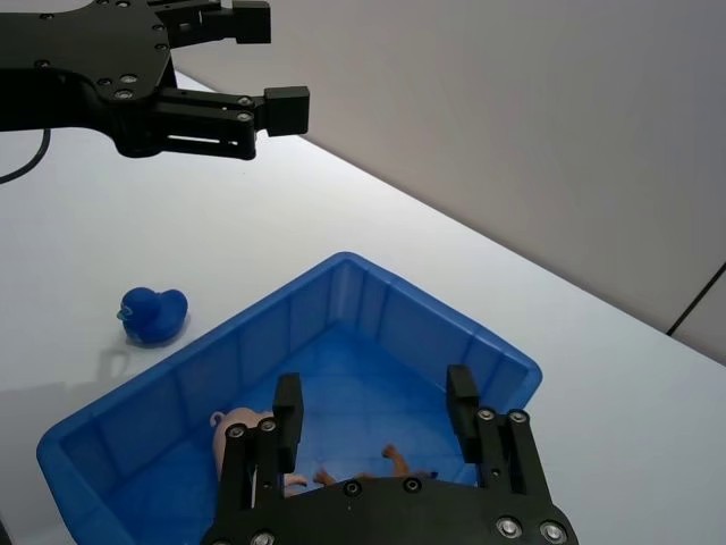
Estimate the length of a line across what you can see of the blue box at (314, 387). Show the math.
Actual size ≈ 28.1 cm
Opposite edges: (38, 448), (510, 345)
Apparent size = sqrt((510 - 38)^2 + (448 - 345)^2) = 483 px
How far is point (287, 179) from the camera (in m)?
0.590
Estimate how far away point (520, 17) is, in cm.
43.3
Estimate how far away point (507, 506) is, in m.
0.105
